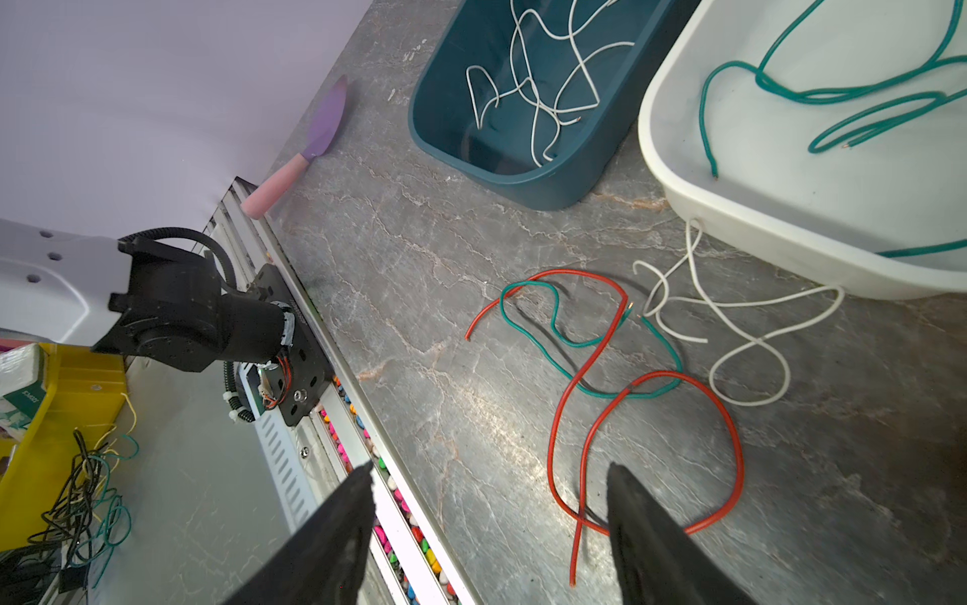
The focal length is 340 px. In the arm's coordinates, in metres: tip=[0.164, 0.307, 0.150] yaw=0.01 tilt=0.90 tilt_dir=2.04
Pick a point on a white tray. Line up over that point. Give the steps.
White tray: at (811, 210)
Spot straight below the gripper: (592, 442)
Error right in the image ≈ 0.128 m
Error up in the image ≈ 0.114 m
Image right, in the arm's axes = (cos(yaw), sin(yaw)) = (cos(0.01), sin(0.01)) = (1.000, 0.010)
Image up, in the arm's axes = (-sin(yaw), cos(yaw)) = (-0.010, 1.000)
Move = error right * image right + error up * image up = 0.128 * (1.000, 0.010) + 0.114 * (-0.010, 1.000) = (0.127, 0.115) m
Target = tip + move = (0.164, 0.307) + (0.127, 0.115) = (0.291, 0.422) m
Distance to move = sqrt(0.127^2 + 0.115^2) = 0.171 m
Lined up already (within 0.02 m)? 0.171 >= 0.02, so no
